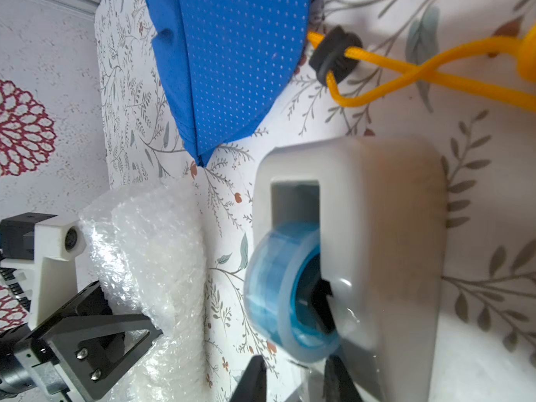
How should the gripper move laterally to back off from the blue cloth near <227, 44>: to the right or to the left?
Right
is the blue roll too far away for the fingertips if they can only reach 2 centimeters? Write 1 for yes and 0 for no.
1
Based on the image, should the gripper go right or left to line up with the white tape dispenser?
Right
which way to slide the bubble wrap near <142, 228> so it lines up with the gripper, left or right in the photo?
Right
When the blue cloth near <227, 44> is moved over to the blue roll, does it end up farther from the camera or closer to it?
Closer
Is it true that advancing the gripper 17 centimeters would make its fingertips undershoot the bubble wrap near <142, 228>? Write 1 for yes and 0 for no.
0
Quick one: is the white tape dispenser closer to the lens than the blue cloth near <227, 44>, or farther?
Closer
